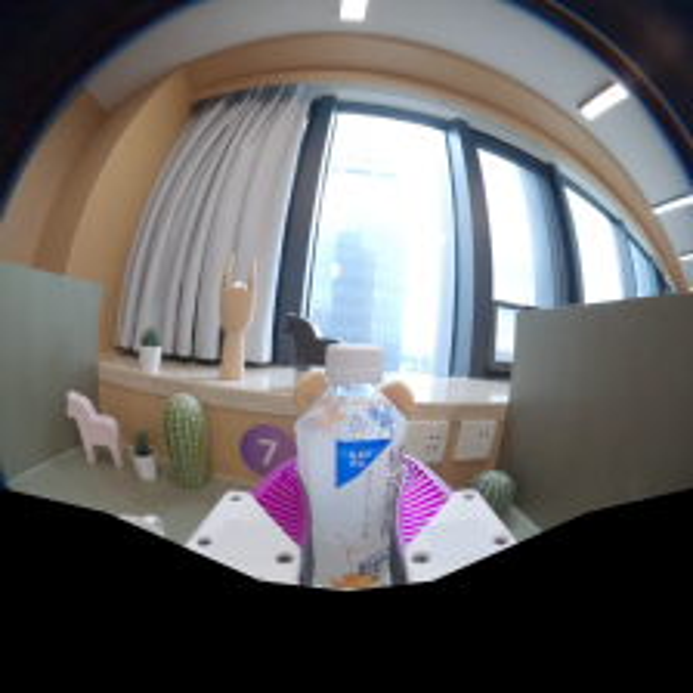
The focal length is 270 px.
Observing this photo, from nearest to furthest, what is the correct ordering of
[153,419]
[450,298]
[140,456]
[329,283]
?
[140,456] → [153,419] → [329,283] → [450,298]

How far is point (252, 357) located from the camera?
0.801m

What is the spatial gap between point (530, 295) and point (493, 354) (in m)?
0.454

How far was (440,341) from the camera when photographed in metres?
1.182

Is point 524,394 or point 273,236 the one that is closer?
point 524,394

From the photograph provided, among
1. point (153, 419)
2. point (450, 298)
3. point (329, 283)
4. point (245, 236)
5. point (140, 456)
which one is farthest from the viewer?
point (450, 298)

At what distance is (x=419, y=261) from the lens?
1157mm

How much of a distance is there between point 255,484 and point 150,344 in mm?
376

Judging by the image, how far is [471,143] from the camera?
1036 millimetres

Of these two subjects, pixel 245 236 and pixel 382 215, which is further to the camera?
pixel 382 215

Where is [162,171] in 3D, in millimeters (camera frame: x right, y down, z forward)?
(-815, -767, 772)

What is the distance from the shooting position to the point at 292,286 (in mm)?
970

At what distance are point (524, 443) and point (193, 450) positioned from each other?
0.626m

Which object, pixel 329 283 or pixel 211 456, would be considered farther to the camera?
pixel 329 283

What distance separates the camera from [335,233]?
1103 millimetres

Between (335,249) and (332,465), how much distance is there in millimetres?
1107

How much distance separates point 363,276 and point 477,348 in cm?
57.0

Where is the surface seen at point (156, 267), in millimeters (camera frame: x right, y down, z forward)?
(-616, -252, 683)

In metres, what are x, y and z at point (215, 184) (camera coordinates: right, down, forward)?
(-0.468, -0.571, 0.744)

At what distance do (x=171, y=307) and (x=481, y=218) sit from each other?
1.302 meters

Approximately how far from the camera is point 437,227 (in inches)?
45.90

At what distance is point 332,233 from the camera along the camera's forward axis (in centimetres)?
110.1

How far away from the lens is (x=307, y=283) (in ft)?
3.309
